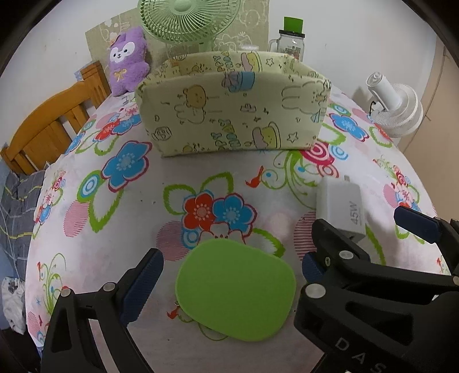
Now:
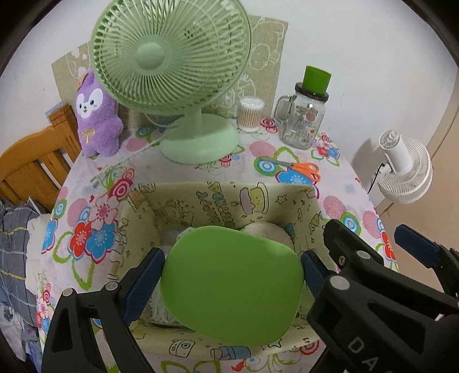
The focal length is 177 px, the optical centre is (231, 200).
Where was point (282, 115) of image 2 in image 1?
hidden
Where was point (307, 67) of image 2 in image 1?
[285, 18]
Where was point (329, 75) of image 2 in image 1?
[301, 20]
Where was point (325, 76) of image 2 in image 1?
[299, 21]
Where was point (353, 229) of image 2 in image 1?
[344, 112]
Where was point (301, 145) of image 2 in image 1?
hidden
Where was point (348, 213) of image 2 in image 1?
[337, 105]
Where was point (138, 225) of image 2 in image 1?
[172, 75]
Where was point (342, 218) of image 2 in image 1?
[332, 105]
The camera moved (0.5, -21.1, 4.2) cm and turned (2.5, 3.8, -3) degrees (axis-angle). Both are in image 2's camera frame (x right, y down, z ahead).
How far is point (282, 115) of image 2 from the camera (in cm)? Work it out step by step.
Match in image 1: hidden, so can't triangulate
Depth by eye: about 36.5 cm
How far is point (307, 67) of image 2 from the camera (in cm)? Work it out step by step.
Match in image 1: (285, 18)
Lens distortion: too large to triangulate
Depth by eye: about 23.8 cm
